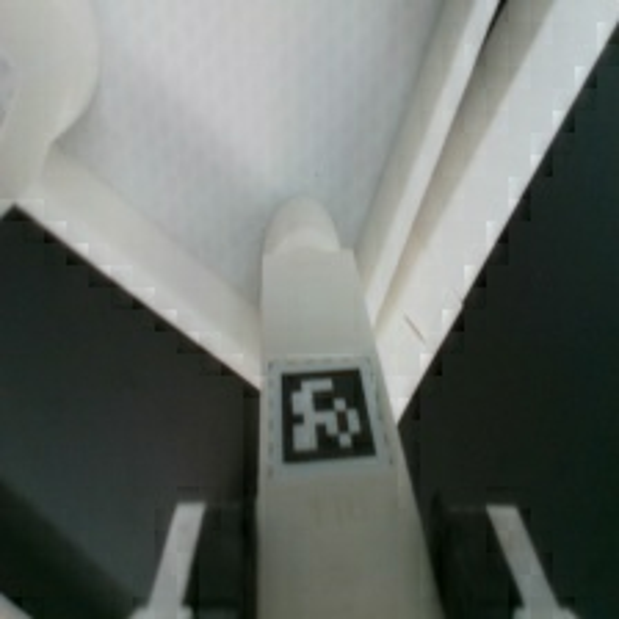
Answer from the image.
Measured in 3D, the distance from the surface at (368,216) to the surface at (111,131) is 0.101 meters.
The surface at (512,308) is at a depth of 0.198 meters.
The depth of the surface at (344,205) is 0.179 meters.
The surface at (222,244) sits 0.178 meters from the camera.
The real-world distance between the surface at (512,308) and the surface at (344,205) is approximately 0.084 meters.
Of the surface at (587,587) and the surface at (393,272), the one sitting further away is the surface at (587,587).
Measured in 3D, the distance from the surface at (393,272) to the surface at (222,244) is 0.070 meters.
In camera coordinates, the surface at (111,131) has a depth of 0.164 meters.
